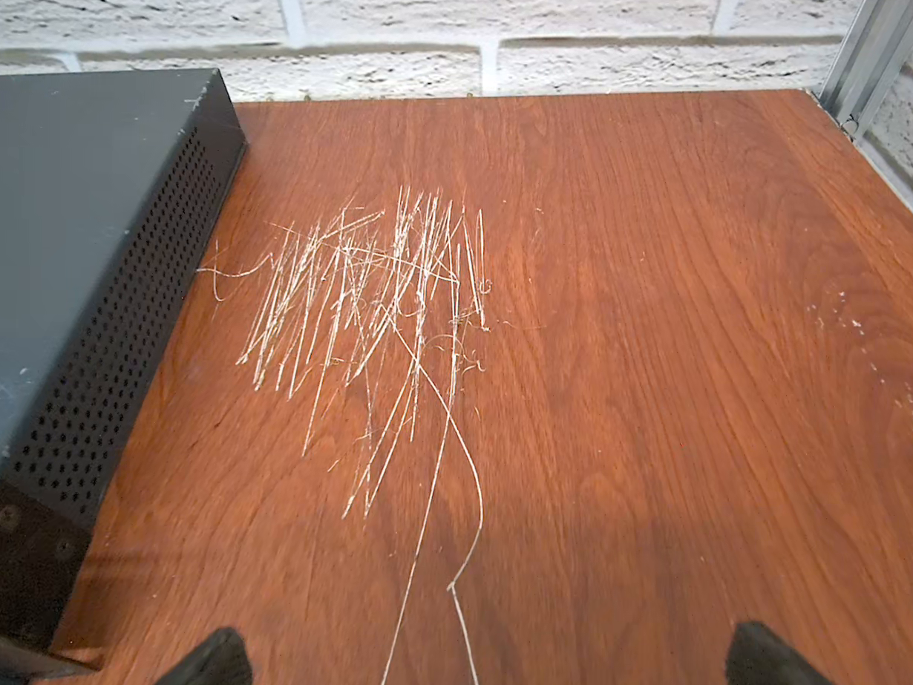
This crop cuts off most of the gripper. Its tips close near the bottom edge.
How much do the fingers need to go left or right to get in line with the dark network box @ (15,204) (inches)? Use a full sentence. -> The arm's lateral step to align the jaws with the dark network box @ (15,204) is 8.3 inches left.
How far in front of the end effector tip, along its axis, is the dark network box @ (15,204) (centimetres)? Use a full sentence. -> Ignoring sideways offset, the dark network box @ (15,204) is ahead of the fingertips along the gripper's pointing direction by 16.2 centimetres.
